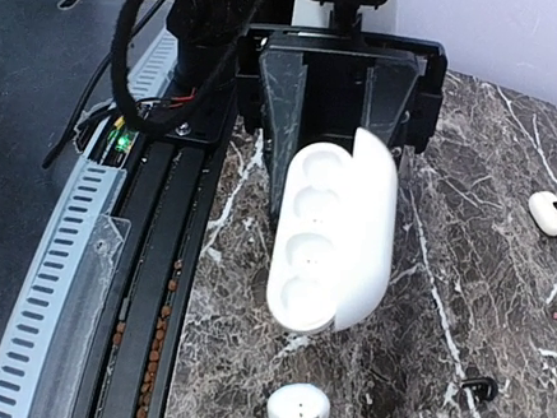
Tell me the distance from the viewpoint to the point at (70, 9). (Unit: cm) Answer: 52.8 cm.
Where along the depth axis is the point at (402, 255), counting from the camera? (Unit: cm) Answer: 36.2 cm.
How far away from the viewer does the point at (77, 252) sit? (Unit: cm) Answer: 31.3 cm.
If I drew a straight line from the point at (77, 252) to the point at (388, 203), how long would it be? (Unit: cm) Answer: 26.8 cm.
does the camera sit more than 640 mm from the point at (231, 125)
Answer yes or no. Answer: No.
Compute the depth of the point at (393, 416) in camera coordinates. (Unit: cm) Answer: 27.5 cm.
